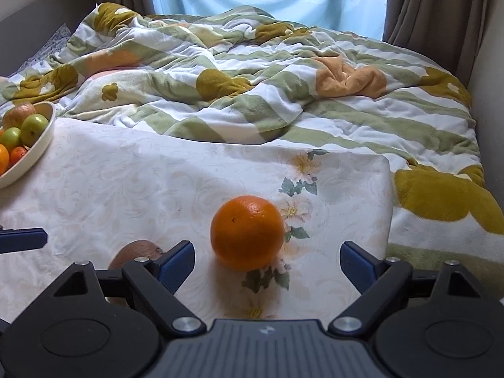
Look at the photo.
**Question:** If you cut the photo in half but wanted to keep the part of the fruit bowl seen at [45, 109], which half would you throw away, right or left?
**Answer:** right

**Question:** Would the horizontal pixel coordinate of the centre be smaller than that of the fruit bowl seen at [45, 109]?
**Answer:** no

